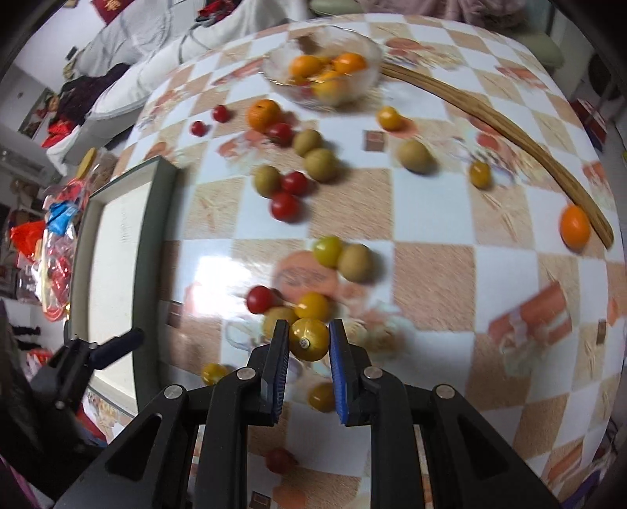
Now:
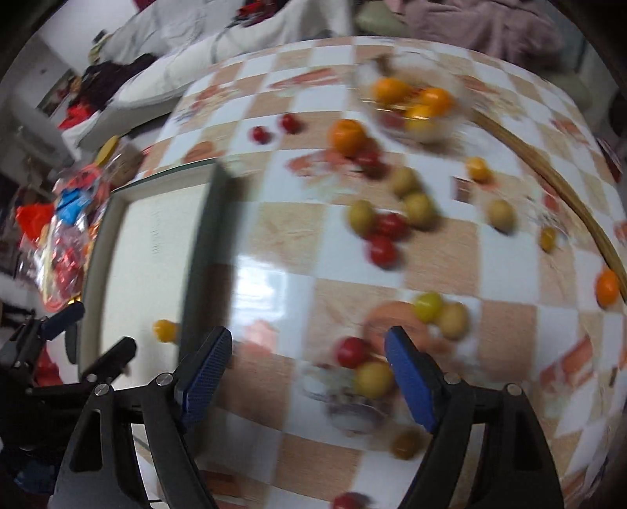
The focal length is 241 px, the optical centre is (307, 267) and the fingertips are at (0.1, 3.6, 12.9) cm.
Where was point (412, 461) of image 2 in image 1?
[328, 414]
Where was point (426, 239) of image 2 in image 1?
[331, 191]
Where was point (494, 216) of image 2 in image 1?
[404, 158]
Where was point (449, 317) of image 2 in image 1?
[349, 259]
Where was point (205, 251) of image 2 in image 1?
[154, 233]
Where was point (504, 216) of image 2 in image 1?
[414, 156]
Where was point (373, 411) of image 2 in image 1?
[294, 361]
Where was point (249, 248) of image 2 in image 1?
[186, 224]
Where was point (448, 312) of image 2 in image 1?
[347, 254]
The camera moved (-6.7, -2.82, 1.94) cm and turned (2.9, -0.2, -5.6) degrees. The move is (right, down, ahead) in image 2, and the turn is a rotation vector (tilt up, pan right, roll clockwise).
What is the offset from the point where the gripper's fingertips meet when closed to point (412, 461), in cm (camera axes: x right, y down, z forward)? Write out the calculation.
Match in image 1: (328, 414)
Lens distortion: too large to triangulate
Depth by eye ≈ 12.6 cm
Right of the camera ≈ 8.0 cm
Down from the camera ≈ 14.8 cm
From the fingertips = (right, down, depth) − fingertips = (8.0, 14.8, 12.6) − (0.1, 3.6, 12.9) = (7.9, 11.2, -0.3) cm
Between the fingers? no
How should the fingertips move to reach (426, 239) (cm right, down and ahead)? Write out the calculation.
Match in image 1: (331, 191)
Lens distortion: too large to triangulate
Depth by eye ≈ 17.2 cm
Right of the camera ≈ 9.3 cm
Down from the camera ≈ -2.2 cm
From the fingertips = (right, down, depth) − fingertips = (9.3, -2.2, 17.2) − (0.1, 3.6, 12.9) = (9.2, -5.8, 4.3) cm
Between the fingers? no
